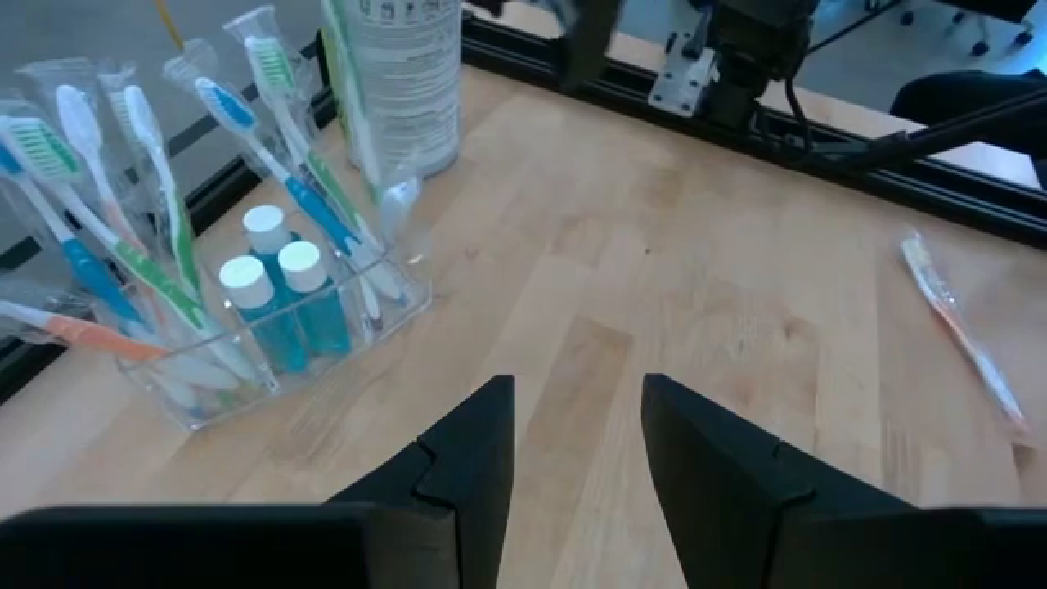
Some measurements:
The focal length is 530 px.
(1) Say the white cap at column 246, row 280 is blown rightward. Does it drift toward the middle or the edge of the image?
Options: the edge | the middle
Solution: the middle
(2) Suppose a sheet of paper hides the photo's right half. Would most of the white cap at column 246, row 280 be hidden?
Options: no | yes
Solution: no
